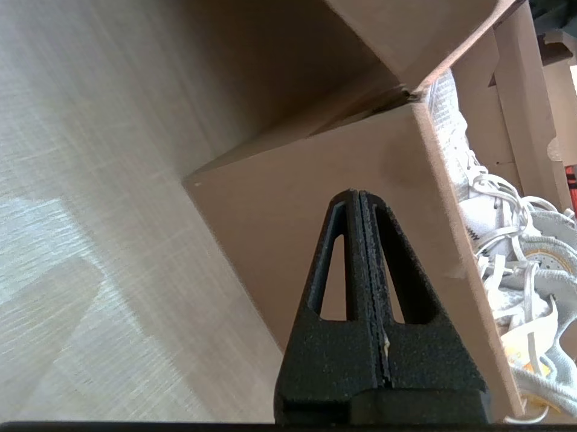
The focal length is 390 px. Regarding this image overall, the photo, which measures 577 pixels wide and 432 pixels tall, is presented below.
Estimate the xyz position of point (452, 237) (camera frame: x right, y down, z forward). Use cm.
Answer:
(5.6, 0.7, 12.9)

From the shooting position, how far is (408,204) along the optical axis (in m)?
0.131

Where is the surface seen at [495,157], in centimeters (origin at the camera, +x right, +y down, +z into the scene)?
(20.8, -5.9, 37.7)

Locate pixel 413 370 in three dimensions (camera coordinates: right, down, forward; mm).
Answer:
(23, 28, 69)

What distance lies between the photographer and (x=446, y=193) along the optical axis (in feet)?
0.401

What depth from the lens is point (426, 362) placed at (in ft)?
0.231

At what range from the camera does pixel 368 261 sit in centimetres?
9.5

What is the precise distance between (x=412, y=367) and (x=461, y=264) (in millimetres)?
74

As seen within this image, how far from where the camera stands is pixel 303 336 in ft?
0.266

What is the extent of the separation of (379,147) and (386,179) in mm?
12

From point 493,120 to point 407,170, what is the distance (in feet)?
0.983

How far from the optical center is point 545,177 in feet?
1.170

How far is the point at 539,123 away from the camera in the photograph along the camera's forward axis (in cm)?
34.3

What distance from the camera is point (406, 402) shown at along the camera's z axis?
63mm

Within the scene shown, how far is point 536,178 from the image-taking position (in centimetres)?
36.2
